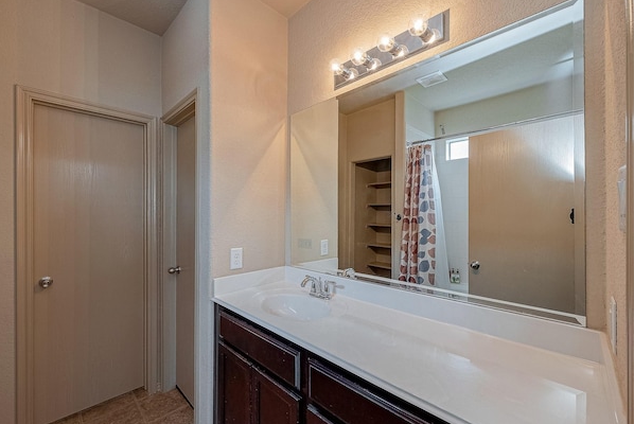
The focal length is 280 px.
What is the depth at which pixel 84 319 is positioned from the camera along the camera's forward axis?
1.89 metres

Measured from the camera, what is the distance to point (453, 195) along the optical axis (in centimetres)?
125

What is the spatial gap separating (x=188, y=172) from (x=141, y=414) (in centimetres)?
169

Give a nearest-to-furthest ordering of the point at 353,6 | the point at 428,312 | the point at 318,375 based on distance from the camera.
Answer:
the point at 318,375, the point at 428,312, the point at 353,6

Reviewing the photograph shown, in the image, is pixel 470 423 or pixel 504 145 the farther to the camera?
pixel 504 145

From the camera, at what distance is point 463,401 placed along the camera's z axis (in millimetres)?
719

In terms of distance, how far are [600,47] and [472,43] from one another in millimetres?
394

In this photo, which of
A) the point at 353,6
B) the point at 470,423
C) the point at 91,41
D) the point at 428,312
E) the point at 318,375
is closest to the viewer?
the point at 470,423

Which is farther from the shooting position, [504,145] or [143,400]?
[143,400]

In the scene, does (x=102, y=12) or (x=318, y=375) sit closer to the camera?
(x=318, y=375)

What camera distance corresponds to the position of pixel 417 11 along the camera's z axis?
1.30 meters

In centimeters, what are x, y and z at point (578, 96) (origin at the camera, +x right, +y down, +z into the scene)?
(84, -37, 93)

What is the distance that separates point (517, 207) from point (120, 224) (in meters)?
2.40

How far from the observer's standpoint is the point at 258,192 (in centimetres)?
179

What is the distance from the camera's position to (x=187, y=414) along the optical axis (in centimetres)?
189

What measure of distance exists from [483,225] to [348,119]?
2.96 feet

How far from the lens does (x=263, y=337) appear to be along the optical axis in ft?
4.08

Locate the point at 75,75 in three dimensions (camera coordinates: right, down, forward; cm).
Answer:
(-157, -89, 181)

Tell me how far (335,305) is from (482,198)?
85 cm

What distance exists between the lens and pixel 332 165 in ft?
5.73

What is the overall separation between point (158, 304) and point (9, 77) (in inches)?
65.5

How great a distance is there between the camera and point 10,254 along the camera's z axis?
156 centimetres

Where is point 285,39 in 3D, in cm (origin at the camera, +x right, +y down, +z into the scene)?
(-22, -120, 196)
